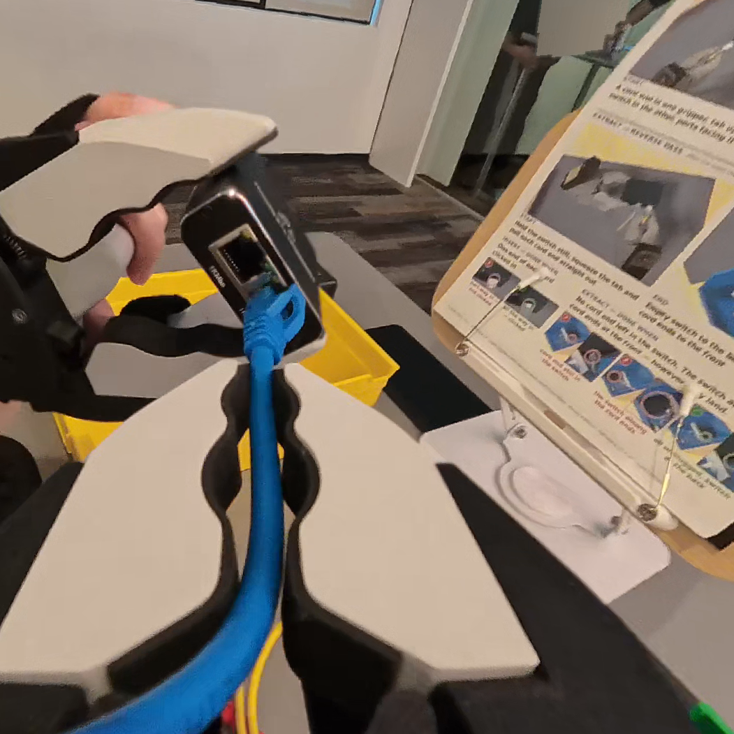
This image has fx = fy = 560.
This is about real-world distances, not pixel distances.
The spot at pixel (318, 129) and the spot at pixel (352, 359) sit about 322 centimetres from each other.
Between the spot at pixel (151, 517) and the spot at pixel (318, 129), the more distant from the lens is the spot at pixel (318, 129).
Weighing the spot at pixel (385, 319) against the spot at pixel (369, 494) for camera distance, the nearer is the spot at pixel (369, 494).
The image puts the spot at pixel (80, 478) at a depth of 8 centimetres.
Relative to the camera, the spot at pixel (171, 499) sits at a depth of 8 centimetres.
